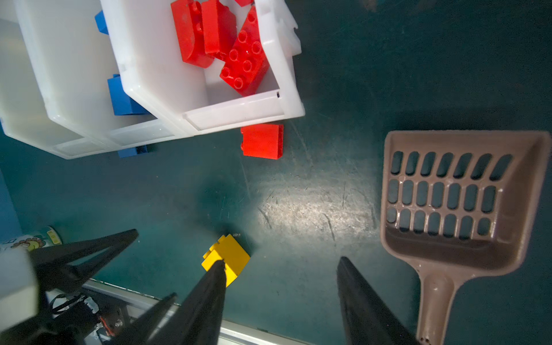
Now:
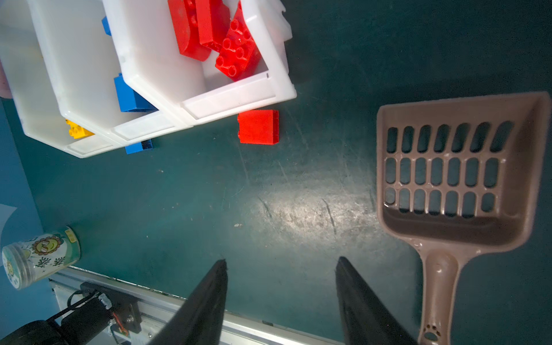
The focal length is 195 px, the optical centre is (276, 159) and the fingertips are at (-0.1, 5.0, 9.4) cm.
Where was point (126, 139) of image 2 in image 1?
[120, 144]
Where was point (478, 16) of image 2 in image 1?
[486, 49]
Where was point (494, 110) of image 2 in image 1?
[497, 144]
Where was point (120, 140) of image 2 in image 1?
[113, 145]
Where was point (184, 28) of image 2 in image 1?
[188, 35]
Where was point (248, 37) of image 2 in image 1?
[257, 51]
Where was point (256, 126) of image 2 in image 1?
[261, 140]
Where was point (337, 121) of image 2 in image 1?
[343, 140]
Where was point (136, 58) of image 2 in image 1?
[138, 68]
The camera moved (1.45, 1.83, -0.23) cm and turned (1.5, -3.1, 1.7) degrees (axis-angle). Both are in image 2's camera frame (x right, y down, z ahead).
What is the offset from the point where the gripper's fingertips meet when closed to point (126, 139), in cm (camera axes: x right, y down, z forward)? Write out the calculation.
Match in image 1: (120, 144)
Lens distortion: small
Without the rotation = (120, 144) rotated by (-1.5, 3.1, -1.7) degrees = (137, 154)
Shift in y = 154 - 139 = 15 px
Pixels from centre = 154 - 159 = -5 px
Depth = (focal length × move down - pixels from centre × move ahead) / shift = (195 × 1.83 - (-5) × (-0.23)) / 15 = (356.85 - 1.15) / 15 = 355.7 / 15 = 23.7 cm
Right of the camera = (x - centre x) × depth / focal length = (126 - 276) × 23.7 / 195 = -18.2 cm
Down from the camera = (y - centre y) × depth / focal length = (139 - 159) × 23.7 / 195 = -2.4 cm
From the fingertips = (right, down, depth) - fingertips = (-18.2, -2.4, 23.7) - (-0.1, 5.0, 9.4) = (-18.1, -7.4, 14.3) cm
If I closed now, would that point be between the fingertips? no
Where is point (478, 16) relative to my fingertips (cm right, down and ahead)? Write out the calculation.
Match in image 1: (486, 49)
Lens distortion: small
Without the rotation = (486, 49) rotated by (-1.5, 3.1, -1.7) degrees = (503, 42)
Shift in y = 42 - 16 = 26 px
Pixels from centre = 42 - 159 = -117 px
Depth = (focal length × move down - pixels from centre × move ahead) / shift = (195 × 1.83 - (-117) × (-0.23)) / 26 = (356.85 - 26.91) / 26 = 329.94 / 26 = 12.7 cm
Right of the camera ≈ 13.3 cm
Down from the camera ≈ -8.8 cm
From the fingertips = (right, down, depth) - fingertips = (13.3, -8.8, 12.7) - (-0.1, 5.0, 9.4) = (13.4, -13.8, 3.3) cm
If I closed now, would that point be between the fingertips? no
